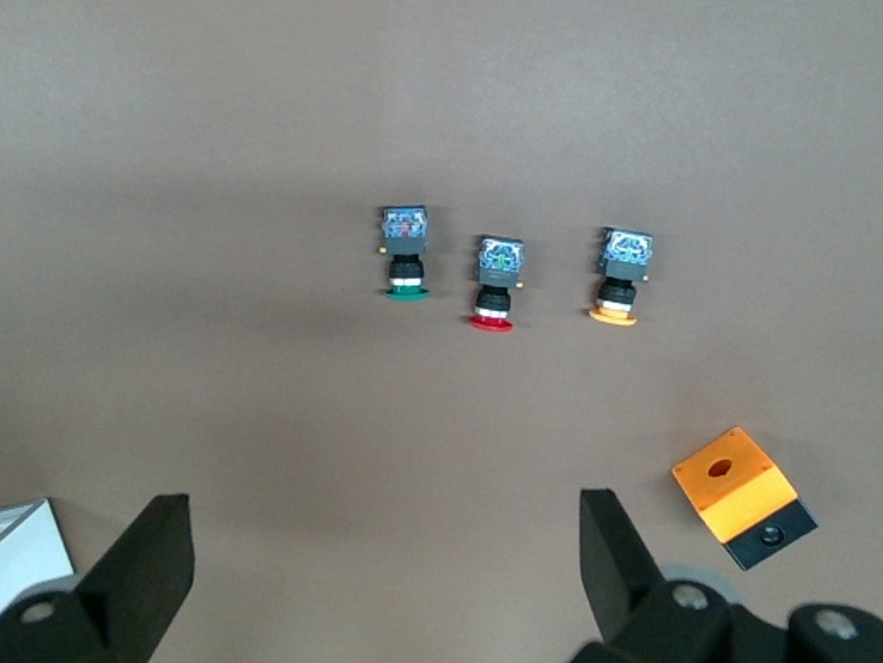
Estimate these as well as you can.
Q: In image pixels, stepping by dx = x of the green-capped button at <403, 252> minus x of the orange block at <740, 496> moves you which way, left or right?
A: Left
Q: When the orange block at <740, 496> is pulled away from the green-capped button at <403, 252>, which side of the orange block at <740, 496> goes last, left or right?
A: Left
